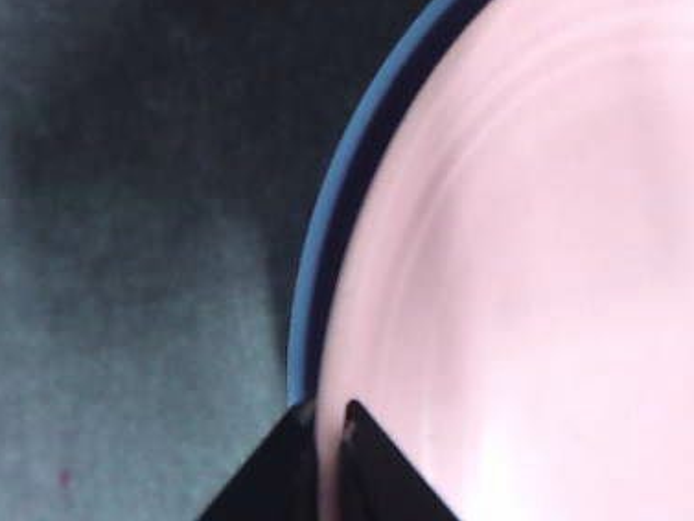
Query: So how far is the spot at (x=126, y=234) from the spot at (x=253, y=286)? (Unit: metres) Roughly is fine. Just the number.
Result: 0.03
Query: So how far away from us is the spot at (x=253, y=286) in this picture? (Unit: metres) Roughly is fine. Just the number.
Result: 0.16
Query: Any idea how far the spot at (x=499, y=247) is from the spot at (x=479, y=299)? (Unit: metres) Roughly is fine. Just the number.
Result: 0.01
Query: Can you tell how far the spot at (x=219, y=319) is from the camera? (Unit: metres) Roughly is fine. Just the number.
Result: 0.16
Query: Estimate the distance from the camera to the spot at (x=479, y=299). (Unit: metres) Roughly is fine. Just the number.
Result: 0.16
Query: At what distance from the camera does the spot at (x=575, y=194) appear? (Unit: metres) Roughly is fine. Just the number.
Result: 0.17
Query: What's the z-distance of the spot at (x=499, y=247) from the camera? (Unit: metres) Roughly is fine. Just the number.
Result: 0.17
